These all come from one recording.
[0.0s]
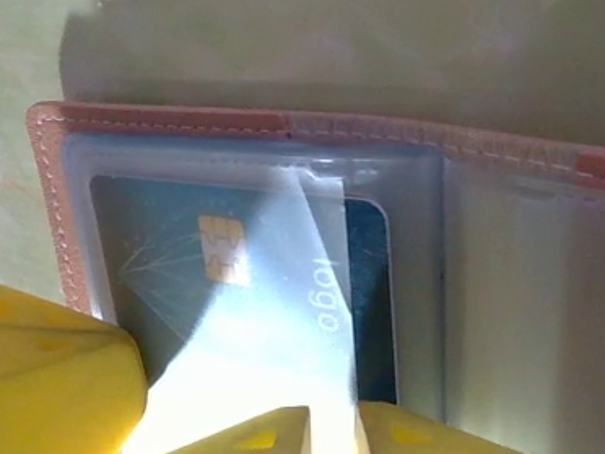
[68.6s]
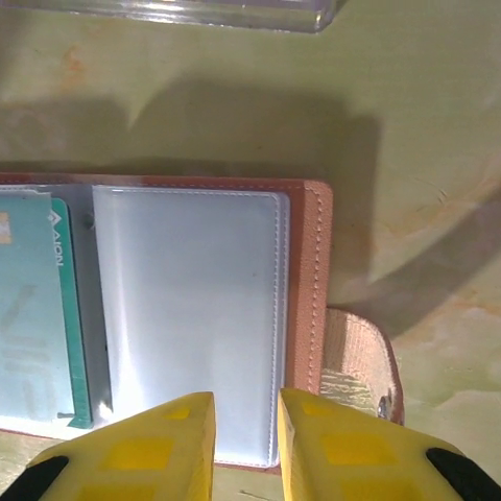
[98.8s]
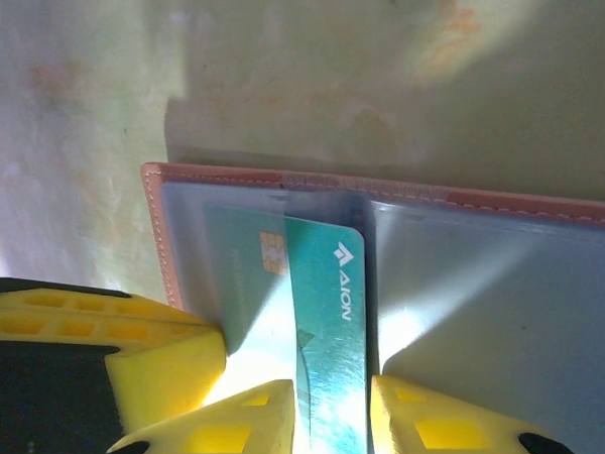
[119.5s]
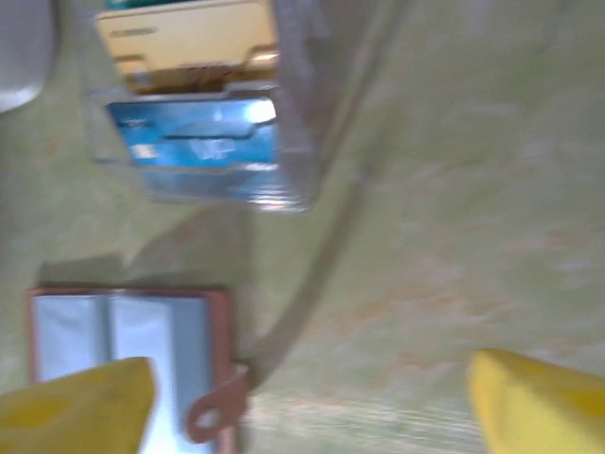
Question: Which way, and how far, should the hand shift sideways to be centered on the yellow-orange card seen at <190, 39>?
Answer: left by 5.2 cm

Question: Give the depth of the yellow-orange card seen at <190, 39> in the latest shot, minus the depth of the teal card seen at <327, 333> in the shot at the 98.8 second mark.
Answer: 6.3 cm

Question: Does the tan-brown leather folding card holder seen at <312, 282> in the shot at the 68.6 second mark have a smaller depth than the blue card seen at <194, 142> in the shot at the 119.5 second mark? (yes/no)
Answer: yes

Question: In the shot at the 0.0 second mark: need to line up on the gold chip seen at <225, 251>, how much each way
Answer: left by 1.6 cm; up by 2.3 cm

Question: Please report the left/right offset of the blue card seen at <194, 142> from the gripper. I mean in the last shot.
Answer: left by 5.6 cm

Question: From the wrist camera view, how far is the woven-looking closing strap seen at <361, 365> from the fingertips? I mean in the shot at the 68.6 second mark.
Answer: 5.4 cm

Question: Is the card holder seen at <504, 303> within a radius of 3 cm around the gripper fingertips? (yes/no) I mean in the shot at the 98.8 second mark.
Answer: no

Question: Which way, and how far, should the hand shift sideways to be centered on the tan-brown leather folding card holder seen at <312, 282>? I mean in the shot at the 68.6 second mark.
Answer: right by 2.1 cm

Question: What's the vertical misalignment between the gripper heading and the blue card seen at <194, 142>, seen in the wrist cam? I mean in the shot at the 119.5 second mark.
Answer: up by 3.5 cm

